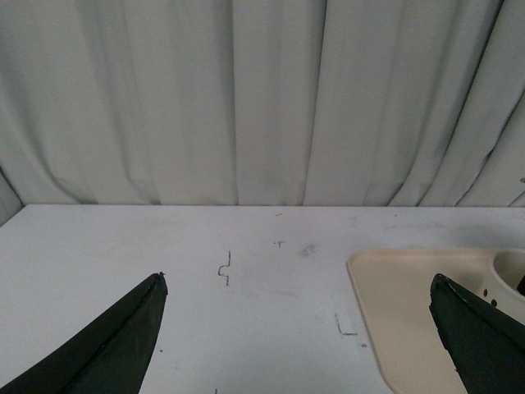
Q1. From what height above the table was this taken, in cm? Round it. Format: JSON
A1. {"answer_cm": 32}

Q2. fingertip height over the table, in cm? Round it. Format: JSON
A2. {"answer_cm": 25}

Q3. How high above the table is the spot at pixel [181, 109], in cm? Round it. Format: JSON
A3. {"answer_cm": 19}

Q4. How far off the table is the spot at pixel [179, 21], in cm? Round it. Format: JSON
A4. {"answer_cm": 31}

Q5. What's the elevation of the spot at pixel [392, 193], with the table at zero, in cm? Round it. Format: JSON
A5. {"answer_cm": 3}

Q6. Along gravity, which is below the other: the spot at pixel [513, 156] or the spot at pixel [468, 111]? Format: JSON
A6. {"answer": "spot at pixel [513, 156]"}

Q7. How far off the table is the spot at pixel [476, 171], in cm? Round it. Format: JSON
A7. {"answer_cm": 9}

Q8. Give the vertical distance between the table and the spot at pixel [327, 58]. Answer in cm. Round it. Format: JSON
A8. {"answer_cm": 27}

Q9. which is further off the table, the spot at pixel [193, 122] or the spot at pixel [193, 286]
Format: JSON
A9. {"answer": "spot at pixel [193, 122]"}

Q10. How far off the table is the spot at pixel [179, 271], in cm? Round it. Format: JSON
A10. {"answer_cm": 0}

